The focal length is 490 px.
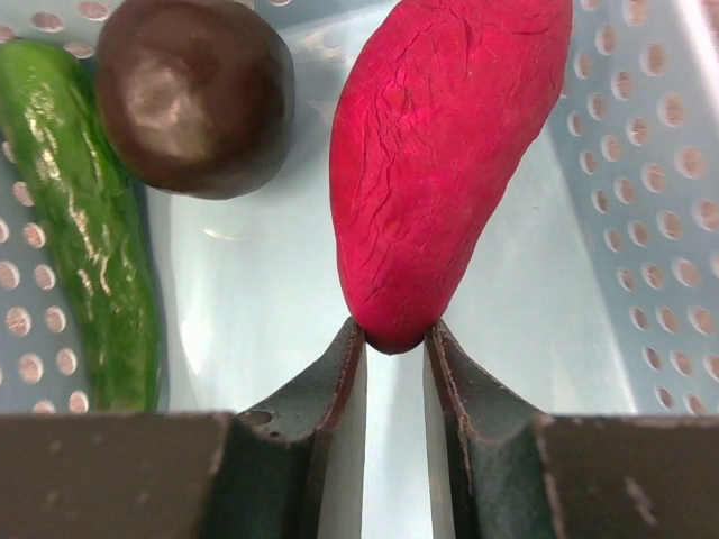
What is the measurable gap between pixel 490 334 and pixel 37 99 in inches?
6.84

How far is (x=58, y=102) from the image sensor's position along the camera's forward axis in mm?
163

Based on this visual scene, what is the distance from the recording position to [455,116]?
10.7 cm

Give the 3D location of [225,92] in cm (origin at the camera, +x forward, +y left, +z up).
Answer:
(14.5, 3.9, 5.2)

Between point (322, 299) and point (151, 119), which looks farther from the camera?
point (322, 299)

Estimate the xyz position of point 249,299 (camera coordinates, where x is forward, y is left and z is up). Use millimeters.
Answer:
(191, 42, -11)

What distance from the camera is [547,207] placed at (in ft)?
0.623

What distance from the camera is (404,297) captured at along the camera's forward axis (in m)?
0.124

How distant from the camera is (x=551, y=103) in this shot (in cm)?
11.6

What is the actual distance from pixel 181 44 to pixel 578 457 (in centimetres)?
15.1

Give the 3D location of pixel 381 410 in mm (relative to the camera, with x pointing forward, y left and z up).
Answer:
(187, -9, -54)

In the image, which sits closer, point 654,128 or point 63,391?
point 654,128

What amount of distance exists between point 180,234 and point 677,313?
0.586ft

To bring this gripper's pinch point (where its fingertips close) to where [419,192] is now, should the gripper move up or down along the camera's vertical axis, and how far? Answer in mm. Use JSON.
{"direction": "up", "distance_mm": 35}

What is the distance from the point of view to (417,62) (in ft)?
0.354

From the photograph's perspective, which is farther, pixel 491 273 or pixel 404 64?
pixel 491 273

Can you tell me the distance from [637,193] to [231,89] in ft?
0.424

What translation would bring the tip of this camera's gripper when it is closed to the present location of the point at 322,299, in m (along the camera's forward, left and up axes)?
(0.042, 0.025, 0.006)

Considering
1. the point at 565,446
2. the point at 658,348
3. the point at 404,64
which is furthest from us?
the point at 658,348

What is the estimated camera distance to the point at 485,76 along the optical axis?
0.346ft

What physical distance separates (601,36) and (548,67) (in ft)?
0.169

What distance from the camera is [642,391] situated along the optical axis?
0.177 m

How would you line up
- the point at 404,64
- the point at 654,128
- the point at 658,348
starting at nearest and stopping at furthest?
the point at 404,64 → the point at 654,128 → the point at 658,348

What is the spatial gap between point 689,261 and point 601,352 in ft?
0.207

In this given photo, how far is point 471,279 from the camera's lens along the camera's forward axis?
0.189m

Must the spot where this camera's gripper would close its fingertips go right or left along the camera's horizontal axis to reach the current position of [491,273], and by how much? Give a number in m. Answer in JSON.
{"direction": "right", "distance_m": 0.041}

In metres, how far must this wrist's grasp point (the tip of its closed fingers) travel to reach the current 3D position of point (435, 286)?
0.029
